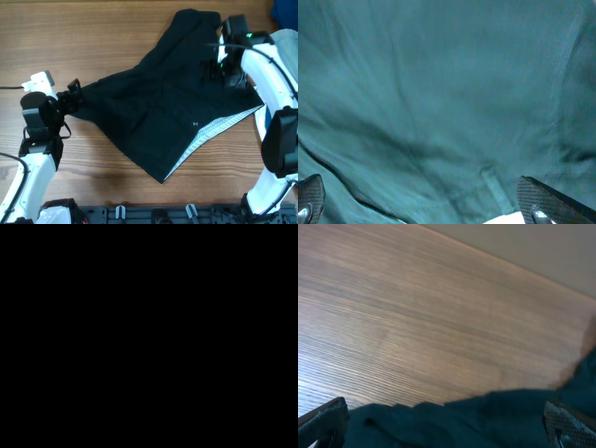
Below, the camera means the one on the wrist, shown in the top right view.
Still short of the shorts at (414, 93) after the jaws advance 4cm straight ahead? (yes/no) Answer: yes
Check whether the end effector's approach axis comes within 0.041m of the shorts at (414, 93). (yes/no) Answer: yes
